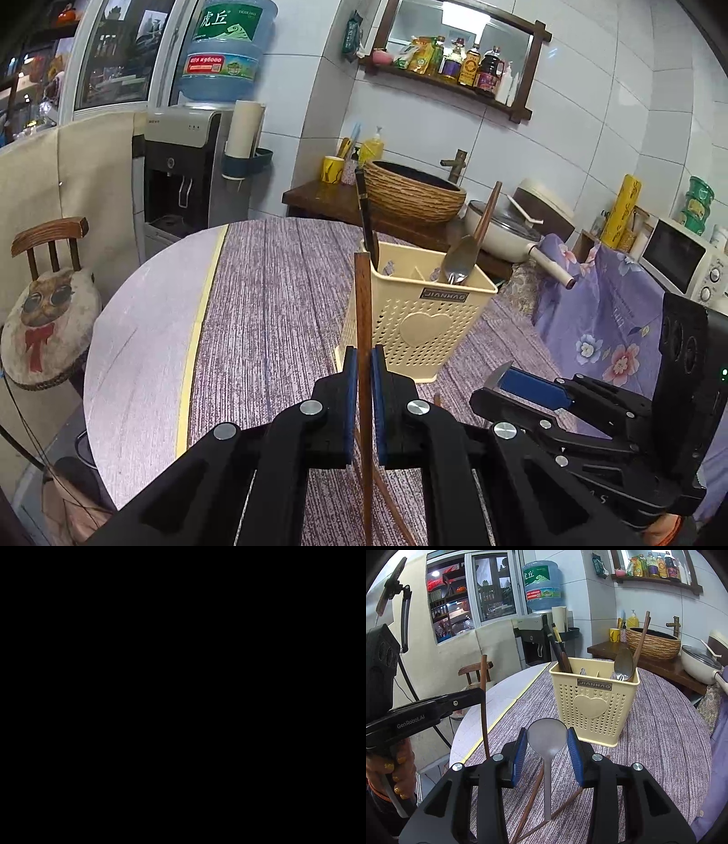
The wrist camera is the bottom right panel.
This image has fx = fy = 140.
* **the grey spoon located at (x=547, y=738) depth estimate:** 11.6cm
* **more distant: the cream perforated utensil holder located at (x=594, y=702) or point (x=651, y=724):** point (x=651, y=724)
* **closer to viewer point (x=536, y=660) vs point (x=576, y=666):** point (x=576, y=666)
